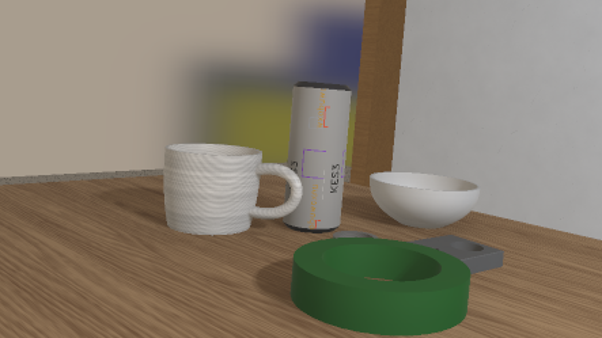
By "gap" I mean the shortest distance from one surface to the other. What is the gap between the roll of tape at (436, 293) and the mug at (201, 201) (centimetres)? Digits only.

8.8

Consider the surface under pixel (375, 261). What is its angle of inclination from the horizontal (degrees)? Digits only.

90

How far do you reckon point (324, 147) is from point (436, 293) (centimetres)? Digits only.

21.4

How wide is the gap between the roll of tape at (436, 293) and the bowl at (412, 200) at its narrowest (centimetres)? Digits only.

12.2

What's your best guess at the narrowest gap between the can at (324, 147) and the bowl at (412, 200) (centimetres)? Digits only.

4.0

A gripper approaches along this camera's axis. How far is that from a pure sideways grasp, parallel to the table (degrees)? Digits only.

8

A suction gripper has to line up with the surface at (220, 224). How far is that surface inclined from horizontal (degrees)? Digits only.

80

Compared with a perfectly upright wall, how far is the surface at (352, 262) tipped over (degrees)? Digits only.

0

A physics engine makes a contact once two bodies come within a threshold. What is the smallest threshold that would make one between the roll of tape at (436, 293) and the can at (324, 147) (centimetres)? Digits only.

9.7

